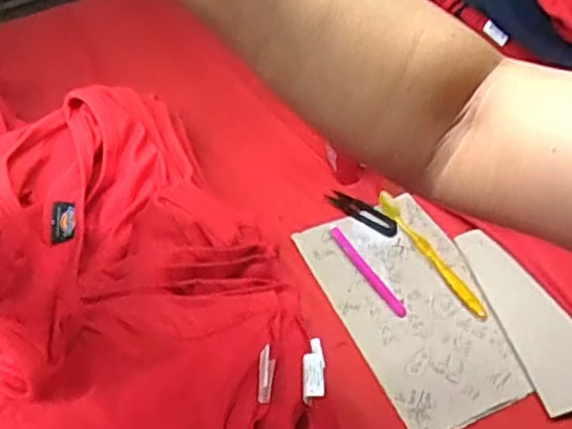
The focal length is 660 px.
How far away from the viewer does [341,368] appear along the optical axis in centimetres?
56.7

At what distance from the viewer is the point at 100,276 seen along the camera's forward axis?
0.562 m

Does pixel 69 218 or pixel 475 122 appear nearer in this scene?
pixel 475 122

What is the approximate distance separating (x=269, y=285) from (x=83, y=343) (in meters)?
0.158

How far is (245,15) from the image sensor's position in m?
0.306

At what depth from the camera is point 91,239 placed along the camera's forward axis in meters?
0.610

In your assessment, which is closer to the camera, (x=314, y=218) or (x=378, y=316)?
(x=378, y=316)

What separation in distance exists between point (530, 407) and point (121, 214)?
397 mm

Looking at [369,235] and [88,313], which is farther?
[369,235]

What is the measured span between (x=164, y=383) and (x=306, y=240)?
0.777 feet

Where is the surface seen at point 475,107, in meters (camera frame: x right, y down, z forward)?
(0.092, -0.052, 0.317)

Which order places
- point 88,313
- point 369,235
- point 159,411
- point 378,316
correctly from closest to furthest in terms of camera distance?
point 159,411 < point 88,313 < point 378,316 < point 369,235

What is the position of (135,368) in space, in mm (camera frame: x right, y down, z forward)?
(-114, 117, 500)

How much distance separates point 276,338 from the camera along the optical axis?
50.5cm

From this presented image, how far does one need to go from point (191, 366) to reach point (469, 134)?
286 mm

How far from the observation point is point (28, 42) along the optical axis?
97.5 cm

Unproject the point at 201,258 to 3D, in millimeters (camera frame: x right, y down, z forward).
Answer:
(-71, 37, 555)

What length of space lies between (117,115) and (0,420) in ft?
1.009

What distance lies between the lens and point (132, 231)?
586mm

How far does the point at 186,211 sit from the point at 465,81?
12.15 inches

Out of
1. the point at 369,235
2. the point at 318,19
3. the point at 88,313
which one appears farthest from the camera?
the point at 369,235

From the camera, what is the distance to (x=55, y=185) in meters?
0.629

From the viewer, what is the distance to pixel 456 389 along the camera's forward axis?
541mm
